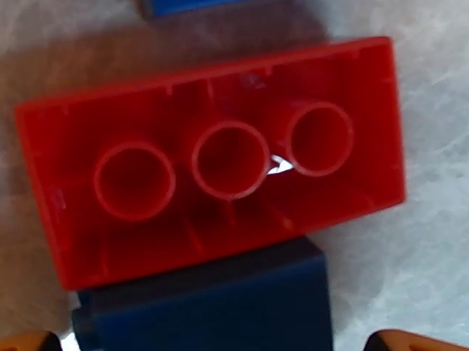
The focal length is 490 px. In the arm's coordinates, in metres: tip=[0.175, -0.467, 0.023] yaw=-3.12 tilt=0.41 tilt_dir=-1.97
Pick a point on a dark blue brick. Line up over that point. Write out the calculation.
Dark blue brick: at (218, 343)
Going straight down, the gripper lands at: (174, 332)
Gap right in the picture ~ 0.003 m
Gap up in the picture ~ 0.010 m (as if seen from straight overhead; perspective puts the point's pixel below the landing spot)
Picture right, in the arm's axes = (cos(yaw), sin(yaw)) = (cos(-3.12), sin(-3.12)) = (-1.000, -0.022)
Picture up, in the arm's axes = (-sin(yaw), cos(yaw)) = (0.022, -1.000)
Move = gap right * picture right + gap up * picture up = 0.003 * (-1.000, -0.022) + 0.010 * (0.022, -1.000) = (-0.003, -0.010) m
New position = tip + move = (0.175, -0.467) + (-0.003, -0.010) = (0.172, -0.477) m
Distance to move = sqrt((-0.003)**2 + (-0.010)**2) = 0.010 m
Lined up before moving (within 0.02 m)? 0.010 < 0.02, so yes
